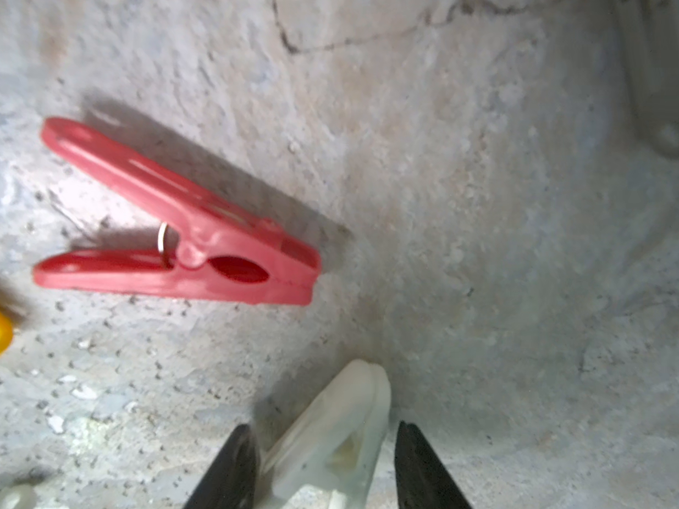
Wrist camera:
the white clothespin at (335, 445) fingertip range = 5 millimeters.
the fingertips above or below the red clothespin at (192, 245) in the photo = Below.
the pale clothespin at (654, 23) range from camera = 69 millimeters.
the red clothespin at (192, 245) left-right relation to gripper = Left.
